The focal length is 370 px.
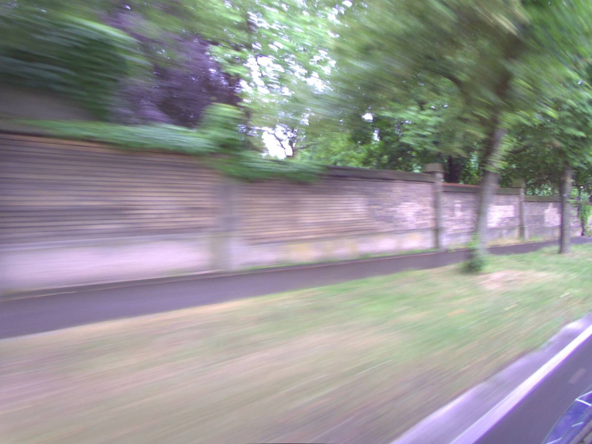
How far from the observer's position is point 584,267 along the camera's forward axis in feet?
29.8

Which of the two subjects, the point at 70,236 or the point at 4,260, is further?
the point at 70,236

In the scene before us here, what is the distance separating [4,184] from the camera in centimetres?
537

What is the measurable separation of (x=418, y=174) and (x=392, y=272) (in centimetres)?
591

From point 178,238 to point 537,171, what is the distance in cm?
3192

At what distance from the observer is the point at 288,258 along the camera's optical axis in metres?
8.95

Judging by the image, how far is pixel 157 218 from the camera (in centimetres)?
686

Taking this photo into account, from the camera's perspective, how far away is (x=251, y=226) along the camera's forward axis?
27.1 ft

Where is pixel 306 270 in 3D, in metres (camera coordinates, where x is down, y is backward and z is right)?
(1.05, -8.28, 0.24)

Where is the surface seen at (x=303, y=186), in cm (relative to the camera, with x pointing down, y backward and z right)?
(-86, -923, 18)

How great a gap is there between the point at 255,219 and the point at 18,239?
14.2 ft

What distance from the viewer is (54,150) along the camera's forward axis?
569 cm

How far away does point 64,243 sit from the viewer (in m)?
5.87

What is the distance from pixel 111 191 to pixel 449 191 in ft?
39.5

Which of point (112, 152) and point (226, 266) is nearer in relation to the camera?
point (112, 152)

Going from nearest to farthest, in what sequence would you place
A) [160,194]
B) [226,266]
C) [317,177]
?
[160,194]
[226,266]
[317,177]

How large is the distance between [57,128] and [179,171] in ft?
6.80

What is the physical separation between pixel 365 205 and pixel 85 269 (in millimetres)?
7434

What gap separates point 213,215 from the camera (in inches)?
299

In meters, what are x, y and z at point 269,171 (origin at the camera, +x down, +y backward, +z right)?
(-1.09, -8.19, -0.58)

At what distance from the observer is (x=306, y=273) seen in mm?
7815

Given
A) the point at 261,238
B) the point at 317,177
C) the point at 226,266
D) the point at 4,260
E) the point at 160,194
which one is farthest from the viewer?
the point at 317,177

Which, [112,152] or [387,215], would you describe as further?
[387,215]
